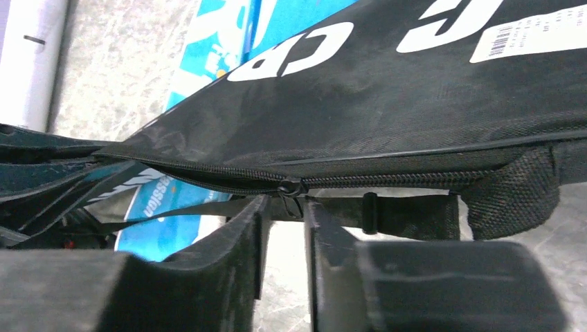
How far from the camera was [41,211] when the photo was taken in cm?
19.1

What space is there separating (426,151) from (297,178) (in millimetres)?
52

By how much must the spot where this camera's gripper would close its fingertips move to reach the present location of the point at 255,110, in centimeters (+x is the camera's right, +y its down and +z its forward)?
(-2.0, -5.0, 2.7)

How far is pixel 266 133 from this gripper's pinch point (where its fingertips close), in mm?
37

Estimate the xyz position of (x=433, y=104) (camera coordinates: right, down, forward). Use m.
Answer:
(0.051, -0.023, 0.113)

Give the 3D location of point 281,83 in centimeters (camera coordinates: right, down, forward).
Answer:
(-1.1, -4.9, 18.0)

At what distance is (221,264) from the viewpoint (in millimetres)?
67

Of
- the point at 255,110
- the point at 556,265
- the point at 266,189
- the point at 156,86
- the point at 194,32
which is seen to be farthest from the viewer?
the point at 156,86

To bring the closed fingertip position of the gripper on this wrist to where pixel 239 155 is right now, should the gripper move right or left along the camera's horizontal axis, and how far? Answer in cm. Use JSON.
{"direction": "left", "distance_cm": 2.5}

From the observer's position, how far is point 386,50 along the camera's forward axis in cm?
15.4

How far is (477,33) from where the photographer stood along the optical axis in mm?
129

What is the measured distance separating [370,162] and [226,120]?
0.338ft

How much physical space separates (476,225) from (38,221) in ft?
0.806

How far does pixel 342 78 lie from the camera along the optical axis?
0.155 metres

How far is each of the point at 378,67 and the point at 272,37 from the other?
19.4 centimetres

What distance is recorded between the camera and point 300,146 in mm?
137

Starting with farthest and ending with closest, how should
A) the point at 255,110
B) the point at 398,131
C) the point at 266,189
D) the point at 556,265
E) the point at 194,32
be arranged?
the point at 194,32 > the point at 556,265 > the point at 255,110 > the point at 266,189 > the point at 398,131

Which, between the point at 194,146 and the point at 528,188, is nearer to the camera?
the point at 528,188

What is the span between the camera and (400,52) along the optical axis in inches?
5.80

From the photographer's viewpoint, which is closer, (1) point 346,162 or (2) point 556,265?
(1) point 346,162

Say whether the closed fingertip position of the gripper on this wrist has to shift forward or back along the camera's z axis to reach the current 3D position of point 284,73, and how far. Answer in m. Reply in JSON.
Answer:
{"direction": "forward", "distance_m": 0.036}

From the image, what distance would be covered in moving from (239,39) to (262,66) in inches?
5.52

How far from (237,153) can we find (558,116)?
0.128 metres

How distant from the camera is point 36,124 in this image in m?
0.497

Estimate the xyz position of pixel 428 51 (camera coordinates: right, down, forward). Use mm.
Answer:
(59, -52, 137)

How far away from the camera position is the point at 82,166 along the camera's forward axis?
0.644 feet

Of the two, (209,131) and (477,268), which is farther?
(209,131)
